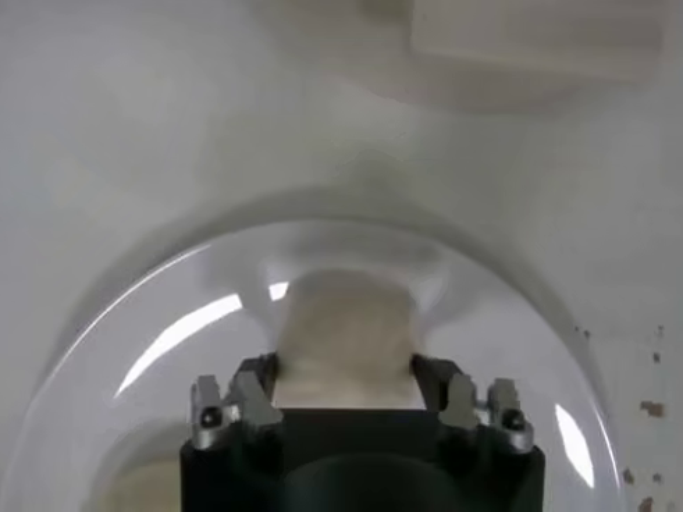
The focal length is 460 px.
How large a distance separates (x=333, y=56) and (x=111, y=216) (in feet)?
0.52

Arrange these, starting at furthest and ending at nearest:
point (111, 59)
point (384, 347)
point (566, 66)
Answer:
point (566, 66) > point (111, 59) > point (384, 347)

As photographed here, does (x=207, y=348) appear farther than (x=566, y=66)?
No

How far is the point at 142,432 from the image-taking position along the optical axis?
0.24 m

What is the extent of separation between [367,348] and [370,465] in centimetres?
10.6

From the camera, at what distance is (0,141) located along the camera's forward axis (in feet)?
0.82

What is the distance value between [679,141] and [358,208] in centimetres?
20.2

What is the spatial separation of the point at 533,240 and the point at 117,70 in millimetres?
261

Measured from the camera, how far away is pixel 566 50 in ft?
0.94

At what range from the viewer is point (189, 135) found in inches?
10.30

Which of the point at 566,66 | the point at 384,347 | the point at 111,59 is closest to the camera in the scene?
the point at 384,347

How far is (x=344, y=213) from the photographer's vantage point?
0.872 ft

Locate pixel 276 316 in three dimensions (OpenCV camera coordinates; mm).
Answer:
(-35, 32, 246)

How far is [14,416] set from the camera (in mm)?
241

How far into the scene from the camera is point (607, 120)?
28.4 cm

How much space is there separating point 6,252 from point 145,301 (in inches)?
3.63

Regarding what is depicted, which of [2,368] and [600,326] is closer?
[2,368]

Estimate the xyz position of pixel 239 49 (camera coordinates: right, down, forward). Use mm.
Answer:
(-60, -121, 268)

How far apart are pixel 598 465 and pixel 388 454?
17.8 cm

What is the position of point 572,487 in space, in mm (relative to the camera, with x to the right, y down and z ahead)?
(127, 127, 254)

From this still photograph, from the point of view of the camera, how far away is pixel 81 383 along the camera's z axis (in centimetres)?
22.3

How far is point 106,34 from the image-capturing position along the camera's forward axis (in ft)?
0.86
